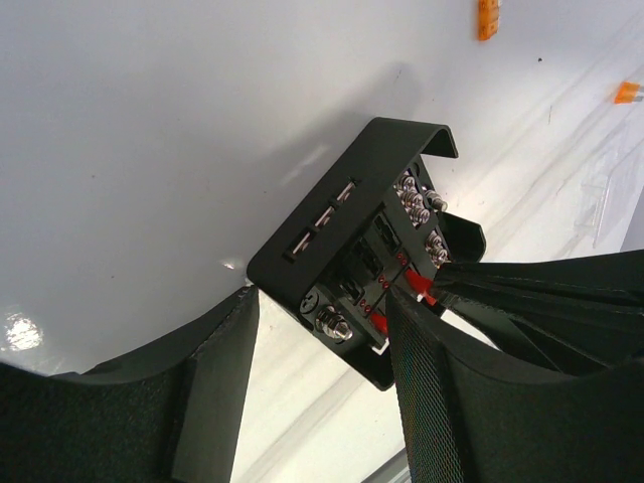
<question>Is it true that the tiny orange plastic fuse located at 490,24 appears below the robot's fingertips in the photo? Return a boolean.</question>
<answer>false</answer>
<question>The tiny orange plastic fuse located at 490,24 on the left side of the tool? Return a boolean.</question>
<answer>false</answer>
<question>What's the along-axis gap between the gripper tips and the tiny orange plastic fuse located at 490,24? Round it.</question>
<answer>13 cm</answer>
